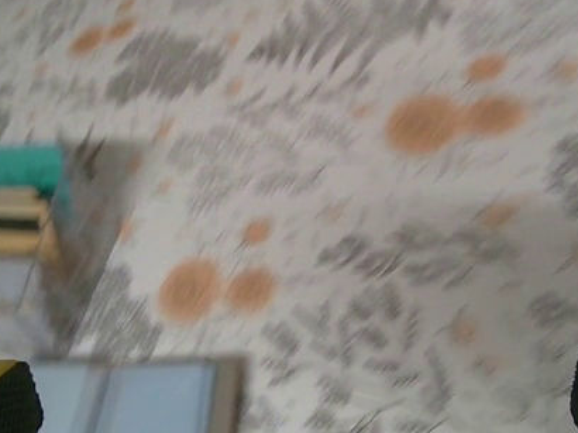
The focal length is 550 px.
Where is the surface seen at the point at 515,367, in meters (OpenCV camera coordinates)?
(0.101, 0.067, 0.248)

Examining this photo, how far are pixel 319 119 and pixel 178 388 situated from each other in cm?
18.7

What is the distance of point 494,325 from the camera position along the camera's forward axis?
0.260 metres

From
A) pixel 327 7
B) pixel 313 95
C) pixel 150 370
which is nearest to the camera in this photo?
pixel 150 370

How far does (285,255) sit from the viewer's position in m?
0.323

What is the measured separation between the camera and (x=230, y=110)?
1.321 ft

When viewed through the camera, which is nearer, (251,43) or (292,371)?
(292,371)

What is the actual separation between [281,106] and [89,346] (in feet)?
0.654

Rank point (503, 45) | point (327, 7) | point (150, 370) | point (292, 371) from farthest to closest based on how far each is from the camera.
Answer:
1. point (327, 7)
2. point (503, 45)
3. point (150, 370)
4. point (292, 371)

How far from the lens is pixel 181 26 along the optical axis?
19.09 inches

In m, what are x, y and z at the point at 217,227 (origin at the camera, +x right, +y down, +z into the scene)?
(-0.045, 0.007, 0.352)

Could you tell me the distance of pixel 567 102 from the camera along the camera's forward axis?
30.1cm

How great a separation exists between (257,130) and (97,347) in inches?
6.79

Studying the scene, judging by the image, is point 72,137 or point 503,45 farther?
point 72,137

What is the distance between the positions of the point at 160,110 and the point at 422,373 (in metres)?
0.285

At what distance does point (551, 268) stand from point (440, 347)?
6.5cm

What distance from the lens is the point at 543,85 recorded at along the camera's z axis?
1.024 ft

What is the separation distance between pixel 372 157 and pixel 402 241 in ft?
0.202

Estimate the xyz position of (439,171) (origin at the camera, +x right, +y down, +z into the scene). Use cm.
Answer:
(8.6, -2.6, 31.1)

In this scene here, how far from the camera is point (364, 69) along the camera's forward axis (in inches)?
14.65

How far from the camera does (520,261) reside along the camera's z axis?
0.269 metres

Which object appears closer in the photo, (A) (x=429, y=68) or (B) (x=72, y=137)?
(A) (x=429, y=68)

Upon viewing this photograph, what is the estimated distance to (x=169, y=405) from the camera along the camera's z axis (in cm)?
29.4
